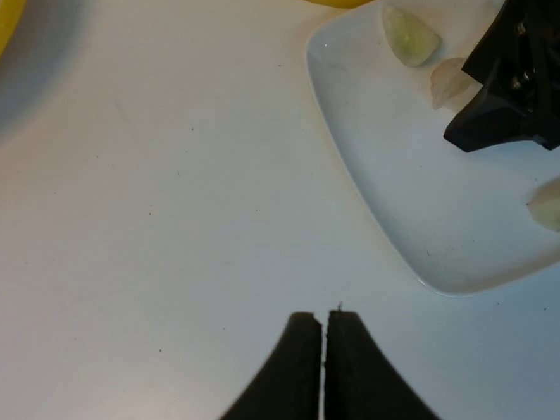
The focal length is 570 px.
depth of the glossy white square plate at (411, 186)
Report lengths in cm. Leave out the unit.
41.4
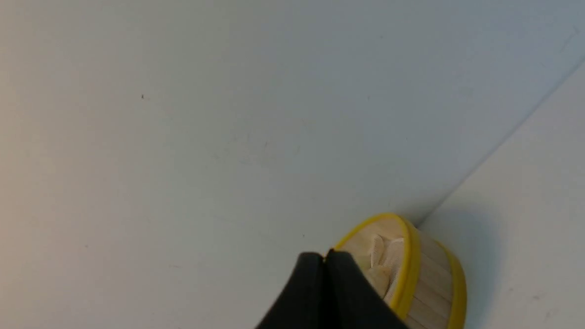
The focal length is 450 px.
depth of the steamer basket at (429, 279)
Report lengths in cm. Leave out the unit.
41.7
